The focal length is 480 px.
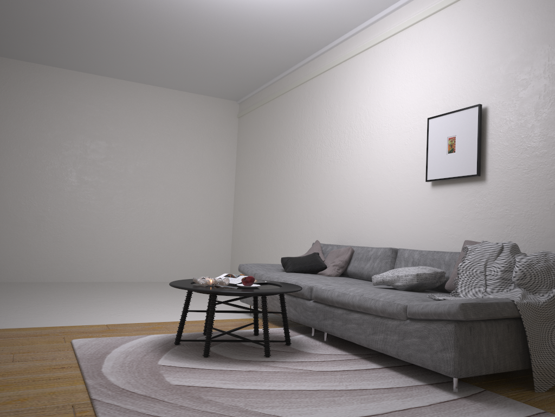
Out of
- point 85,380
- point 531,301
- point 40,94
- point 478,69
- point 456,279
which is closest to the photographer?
point 85,380

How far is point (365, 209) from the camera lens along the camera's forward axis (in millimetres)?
5143

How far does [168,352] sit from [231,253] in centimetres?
534

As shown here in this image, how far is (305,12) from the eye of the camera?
5.14m

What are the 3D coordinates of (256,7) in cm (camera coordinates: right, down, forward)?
(-43, -212, 508)

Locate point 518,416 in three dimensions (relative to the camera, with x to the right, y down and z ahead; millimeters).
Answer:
(1031, 961, 2231)

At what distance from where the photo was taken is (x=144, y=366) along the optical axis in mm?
2770

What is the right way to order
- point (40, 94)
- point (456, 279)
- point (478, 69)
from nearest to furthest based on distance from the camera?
point (456, 279) < point (478, 69) < point (40, 94)

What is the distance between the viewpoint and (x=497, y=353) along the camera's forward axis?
2.63m

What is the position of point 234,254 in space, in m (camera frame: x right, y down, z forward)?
(-1.08, 0.80, 8.35)

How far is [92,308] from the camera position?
491cm

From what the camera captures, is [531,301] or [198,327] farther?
[198,327]

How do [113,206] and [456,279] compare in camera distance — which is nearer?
[456,279]

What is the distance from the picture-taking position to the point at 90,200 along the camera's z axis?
7.41 metres

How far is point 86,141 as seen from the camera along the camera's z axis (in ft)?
24.3

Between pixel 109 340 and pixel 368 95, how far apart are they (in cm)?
353

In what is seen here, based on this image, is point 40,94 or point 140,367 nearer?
point 140,367

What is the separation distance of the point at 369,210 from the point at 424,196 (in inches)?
32.0

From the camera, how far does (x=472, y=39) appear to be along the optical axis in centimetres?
401

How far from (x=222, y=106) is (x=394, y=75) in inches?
171

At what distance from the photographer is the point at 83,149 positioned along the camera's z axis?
739 centimetres

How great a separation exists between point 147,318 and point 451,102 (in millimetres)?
3353

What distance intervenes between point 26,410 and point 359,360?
1918 millimetres
